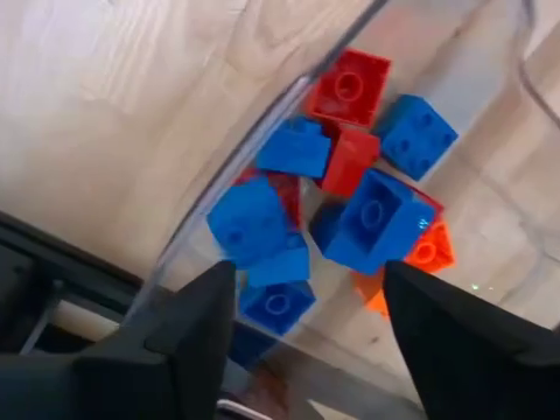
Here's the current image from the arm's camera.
Need the left-right offset of the blue brick located at <365, 232> wrt the fingertips. Use millimeters. 33mm right.
Is the small blue block located at <295, 152> less than 130mm from the gripper's fingertips? (Y/N) Y.
How far must the jaws travel forward to reach the level of the blue brick located at <365, 232>, in millimeters? 65mm.
